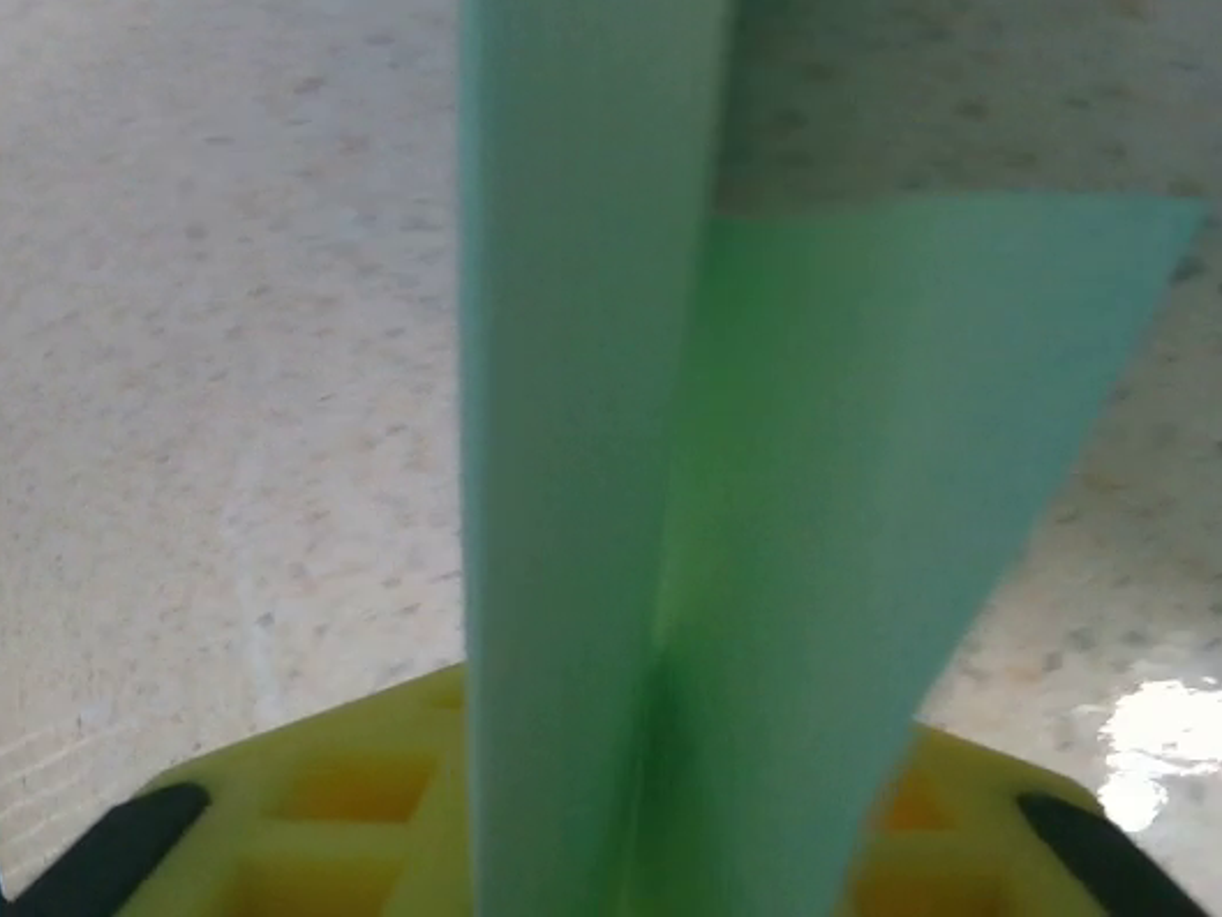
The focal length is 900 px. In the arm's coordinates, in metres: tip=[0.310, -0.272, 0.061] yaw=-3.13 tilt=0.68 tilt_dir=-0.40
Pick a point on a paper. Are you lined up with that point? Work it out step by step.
Paper: pixel (904, 363)
Spot straight below the gripper: (817, 535)
Gap right in the picture ≈ 0.011 m
Gap up in the picture ≈ 0.028 m
Picture right, in the arm's axes = (cos(yaw), sin(yaw)) = (cos(-3.13), sin(-3.13)) = (-1.000, -0.012)
Picture up, in the arm's axes = (-sin(yaw), cos(yaw)) = (0.012, -1.000)
Move = gap right × picture right + gap up × picture up = 0.011 × (-1.000, -0.012) + 0.028 × (0.012, -1.000) = (-0.011, -0.028) m
Target = tip + move = (0.310, -0.272) + (-0.011, -0.028) = (0.299, -0.300) m
Length of the move = √((-0.011)² + (-0.028)²) = 0.030 m
Lined up (within 0.02 m)? 0.030 ≥ 0.02, so no
